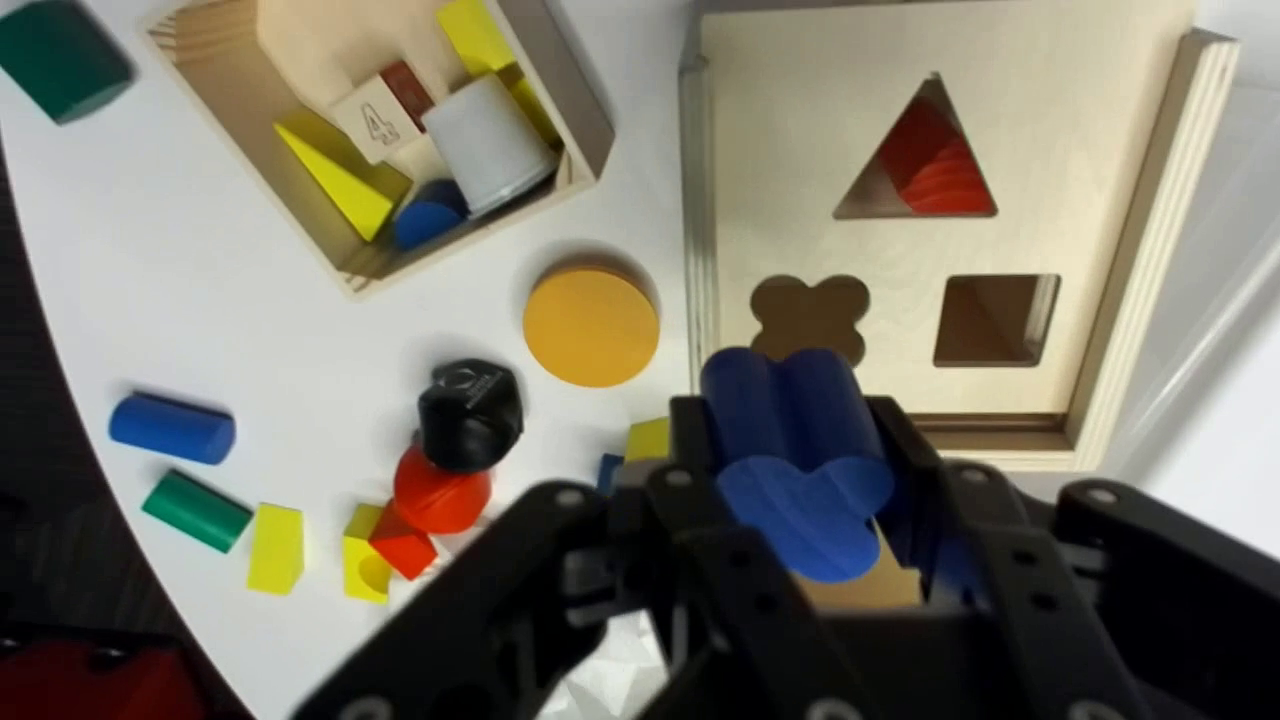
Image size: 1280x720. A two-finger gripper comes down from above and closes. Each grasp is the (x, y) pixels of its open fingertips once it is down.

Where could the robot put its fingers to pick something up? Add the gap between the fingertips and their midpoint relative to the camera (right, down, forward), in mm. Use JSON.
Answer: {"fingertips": [[244, 547], [317, 562]], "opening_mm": 51, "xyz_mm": [-257, 135, 516]}

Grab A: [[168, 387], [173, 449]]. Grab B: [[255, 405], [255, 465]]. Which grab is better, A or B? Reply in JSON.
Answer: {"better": "A", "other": "misses"}

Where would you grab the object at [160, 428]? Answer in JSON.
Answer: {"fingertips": [[148, 370], [212, 469]]}

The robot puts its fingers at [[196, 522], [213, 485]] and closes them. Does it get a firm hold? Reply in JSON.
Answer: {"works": true}

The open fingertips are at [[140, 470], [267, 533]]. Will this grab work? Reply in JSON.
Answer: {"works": true}

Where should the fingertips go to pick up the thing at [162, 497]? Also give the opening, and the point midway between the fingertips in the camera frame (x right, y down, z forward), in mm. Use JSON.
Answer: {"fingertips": [[138, 479], [268, 531]], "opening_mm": 87, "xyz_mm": [-297, 96, 494]}

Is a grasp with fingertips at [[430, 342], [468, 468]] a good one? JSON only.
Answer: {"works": true}

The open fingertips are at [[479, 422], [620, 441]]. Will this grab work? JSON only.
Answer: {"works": false, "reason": "finger_hits_object"}

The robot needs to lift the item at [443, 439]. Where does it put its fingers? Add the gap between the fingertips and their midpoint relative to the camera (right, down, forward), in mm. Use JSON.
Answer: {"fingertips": [[407, 381], [541, 435]], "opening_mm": 80, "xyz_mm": [-96, 26, 414]}

